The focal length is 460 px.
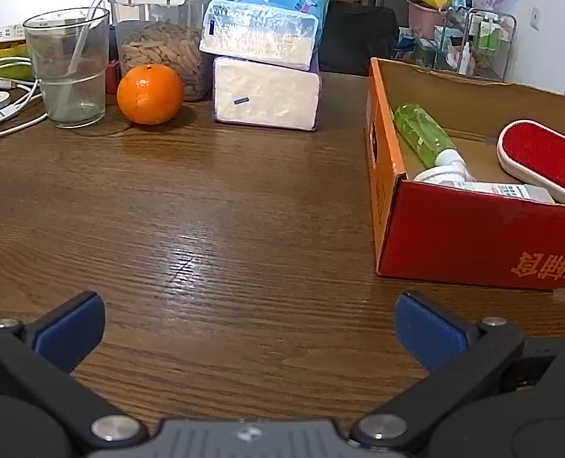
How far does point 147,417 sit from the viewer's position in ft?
0.629

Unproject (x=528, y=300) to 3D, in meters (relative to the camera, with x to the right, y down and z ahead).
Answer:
(0.161, 0.050, 0.266)

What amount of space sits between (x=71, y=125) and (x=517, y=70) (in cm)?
192.1

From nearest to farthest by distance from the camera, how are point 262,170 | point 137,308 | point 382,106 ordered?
point 137,308
point 382,106
point 262,170

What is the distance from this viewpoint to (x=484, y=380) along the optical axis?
0.077 m

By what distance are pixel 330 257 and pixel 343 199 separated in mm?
67

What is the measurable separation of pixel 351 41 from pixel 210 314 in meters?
1.534

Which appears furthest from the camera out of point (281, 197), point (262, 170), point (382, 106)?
point (262, 170)

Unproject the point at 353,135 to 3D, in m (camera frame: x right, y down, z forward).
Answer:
(0.069, -0.088, 0.427)

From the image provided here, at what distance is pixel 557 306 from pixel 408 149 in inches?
7.88

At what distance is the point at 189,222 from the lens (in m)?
0.307

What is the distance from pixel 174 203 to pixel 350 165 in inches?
6.04

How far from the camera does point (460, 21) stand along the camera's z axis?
1.831 meters

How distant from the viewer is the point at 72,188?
1.067ft

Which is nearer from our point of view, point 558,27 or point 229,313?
point 229,313

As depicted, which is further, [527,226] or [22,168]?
[22,168]

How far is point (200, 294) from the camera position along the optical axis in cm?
25.7

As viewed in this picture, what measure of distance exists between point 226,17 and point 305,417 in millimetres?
323

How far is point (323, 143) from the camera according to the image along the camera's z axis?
41.2cm

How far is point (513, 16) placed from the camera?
5.567ft

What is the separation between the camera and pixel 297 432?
6.2 centimetres

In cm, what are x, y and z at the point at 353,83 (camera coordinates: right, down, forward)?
(9.0, -18.0, 54.6)

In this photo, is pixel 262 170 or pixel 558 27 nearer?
pixel 262 170
